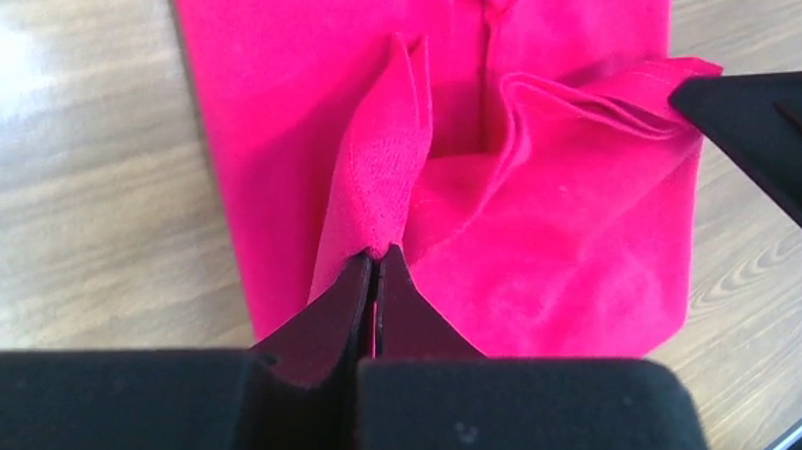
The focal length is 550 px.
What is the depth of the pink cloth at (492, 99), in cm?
20.8
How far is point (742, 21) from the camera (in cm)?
31.8
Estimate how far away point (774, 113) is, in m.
0.19
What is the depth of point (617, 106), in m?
0.21
